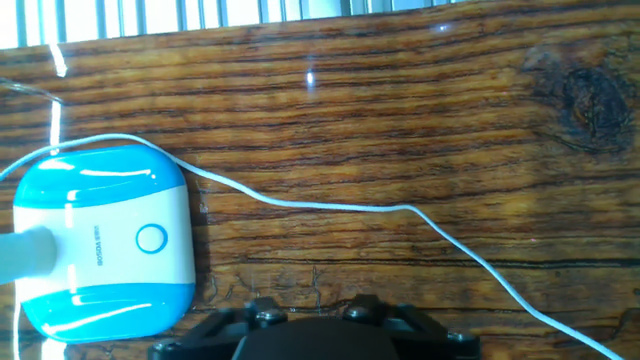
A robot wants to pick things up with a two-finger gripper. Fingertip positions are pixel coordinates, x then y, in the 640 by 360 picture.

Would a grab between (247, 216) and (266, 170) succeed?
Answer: Yes

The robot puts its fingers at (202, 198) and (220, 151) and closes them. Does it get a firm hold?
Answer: No

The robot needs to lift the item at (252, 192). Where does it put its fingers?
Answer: [[255, 209], [265, 181]]

